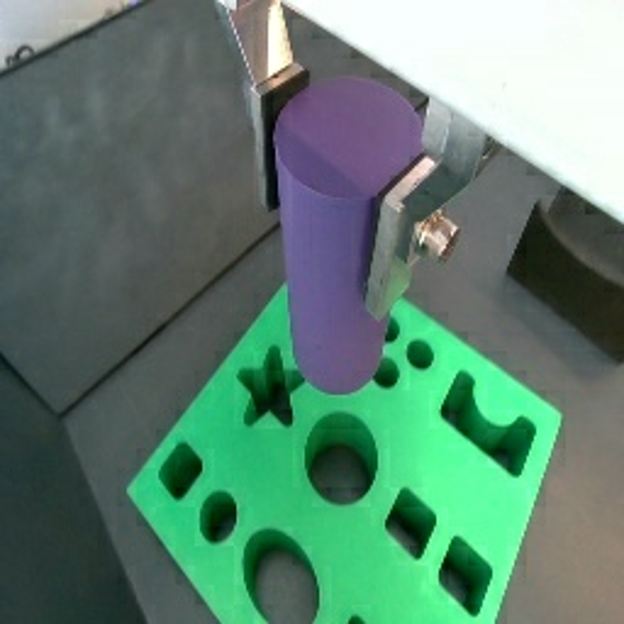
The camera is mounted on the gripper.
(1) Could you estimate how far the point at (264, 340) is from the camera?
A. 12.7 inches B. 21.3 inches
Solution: A.
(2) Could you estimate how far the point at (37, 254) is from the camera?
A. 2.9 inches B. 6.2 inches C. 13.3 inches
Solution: C.
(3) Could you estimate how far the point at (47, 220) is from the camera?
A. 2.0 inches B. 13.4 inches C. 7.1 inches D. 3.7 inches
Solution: B.
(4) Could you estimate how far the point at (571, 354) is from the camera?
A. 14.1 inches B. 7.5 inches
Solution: A.
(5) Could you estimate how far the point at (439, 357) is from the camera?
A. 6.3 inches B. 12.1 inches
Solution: B.
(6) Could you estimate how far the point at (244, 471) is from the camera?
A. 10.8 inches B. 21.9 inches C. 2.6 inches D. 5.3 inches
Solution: A.
